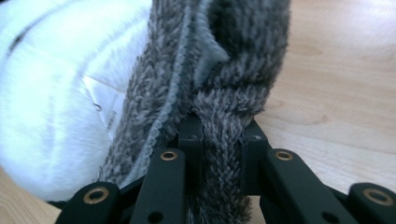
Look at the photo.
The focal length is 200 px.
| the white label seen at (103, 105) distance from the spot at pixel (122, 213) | 2.3 in |
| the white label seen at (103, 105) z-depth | 4.0 in |
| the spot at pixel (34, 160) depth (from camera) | 3.7 in |
